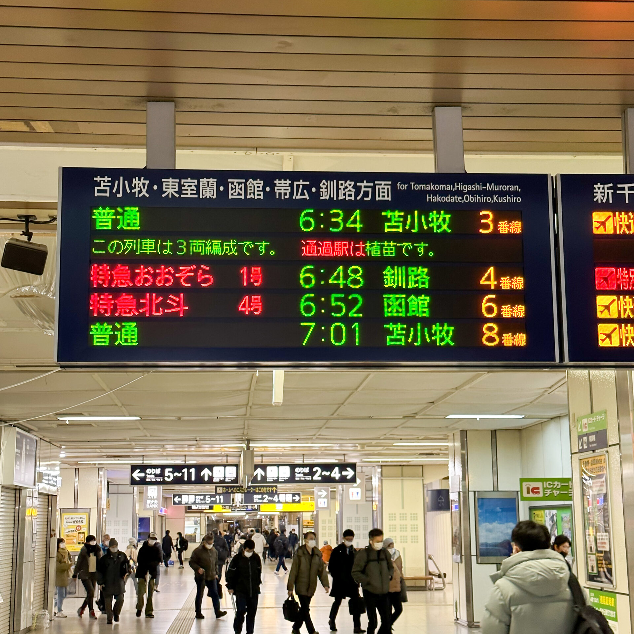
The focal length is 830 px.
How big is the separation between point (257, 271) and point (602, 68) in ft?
6.00

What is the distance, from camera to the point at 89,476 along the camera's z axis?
1016 inches

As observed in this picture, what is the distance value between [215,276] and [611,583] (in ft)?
17.5

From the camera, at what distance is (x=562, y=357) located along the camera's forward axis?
373cm

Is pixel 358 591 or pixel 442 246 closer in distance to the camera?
pixel 442 246

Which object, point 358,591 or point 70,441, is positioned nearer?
point 358,591

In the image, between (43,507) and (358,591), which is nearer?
(358,591)

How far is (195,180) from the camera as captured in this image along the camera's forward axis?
3830 millimetres

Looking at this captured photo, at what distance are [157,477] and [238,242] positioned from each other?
1512cm

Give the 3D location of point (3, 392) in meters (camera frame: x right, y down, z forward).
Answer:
(-4.08, 0.98, 10.85)

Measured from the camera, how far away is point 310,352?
11.9ft

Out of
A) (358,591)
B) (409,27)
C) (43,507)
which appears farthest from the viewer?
(43,507)

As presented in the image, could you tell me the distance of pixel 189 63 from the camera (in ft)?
12.2

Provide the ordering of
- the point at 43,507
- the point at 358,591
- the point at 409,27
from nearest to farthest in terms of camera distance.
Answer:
the point at 409,27 → the point at 358,591 → the point at 43,507

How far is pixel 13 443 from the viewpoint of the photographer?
13258 millimetres

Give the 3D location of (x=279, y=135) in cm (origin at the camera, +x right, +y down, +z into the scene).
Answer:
(-20, -98, 451)

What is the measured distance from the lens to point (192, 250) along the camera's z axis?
12.3 ft

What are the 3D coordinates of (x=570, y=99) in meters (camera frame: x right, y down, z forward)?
(1.25, -1.07, 4.11)

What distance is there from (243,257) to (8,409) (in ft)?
31.5

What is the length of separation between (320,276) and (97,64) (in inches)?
53.9

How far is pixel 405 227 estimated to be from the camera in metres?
3.82

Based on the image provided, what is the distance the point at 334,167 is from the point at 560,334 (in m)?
1.85

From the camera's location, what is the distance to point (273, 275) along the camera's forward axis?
12.2 ft
